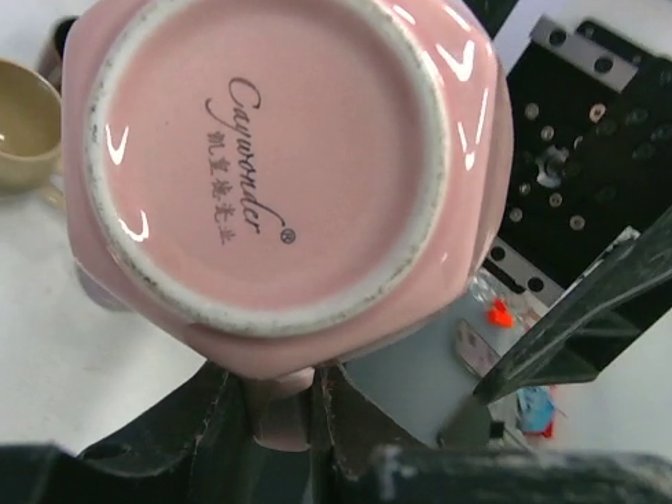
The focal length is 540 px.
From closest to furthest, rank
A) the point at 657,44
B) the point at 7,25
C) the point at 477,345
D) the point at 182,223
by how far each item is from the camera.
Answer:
the point at 182,223 < the point at 657,44 < the point at 7,25 < the point at 477,345

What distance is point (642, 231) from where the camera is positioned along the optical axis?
191mm

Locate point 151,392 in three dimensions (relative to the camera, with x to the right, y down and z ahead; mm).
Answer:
(-173, 132, 494)

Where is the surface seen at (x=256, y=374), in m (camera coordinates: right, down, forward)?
(-0.013, 0.019, 0.085)

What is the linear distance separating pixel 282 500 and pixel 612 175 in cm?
49.8

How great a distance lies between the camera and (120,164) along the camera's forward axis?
7.3 centimetres

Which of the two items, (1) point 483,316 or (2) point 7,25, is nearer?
(2) point 7,25

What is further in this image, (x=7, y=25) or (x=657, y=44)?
(x=7, y=25)

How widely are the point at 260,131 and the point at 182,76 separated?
1.3cm

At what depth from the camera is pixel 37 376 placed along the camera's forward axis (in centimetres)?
42.3

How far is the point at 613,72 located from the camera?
192 mm

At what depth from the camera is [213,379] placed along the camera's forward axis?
0.105 meters

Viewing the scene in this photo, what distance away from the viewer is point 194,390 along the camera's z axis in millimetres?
99

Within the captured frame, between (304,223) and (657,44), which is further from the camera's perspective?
(657,44)

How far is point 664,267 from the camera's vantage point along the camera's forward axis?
169mm

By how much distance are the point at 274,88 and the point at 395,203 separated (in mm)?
23

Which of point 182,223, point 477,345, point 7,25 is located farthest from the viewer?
point 477,345

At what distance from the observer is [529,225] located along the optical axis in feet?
0.711

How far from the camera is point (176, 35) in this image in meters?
0.072

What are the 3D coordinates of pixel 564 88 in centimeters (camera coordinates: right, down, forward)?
(8.1, -5.8, 20.2)

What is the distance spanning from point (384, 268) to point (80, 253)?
4.4 centimetres

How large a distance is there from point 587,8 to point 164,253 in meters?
0.192
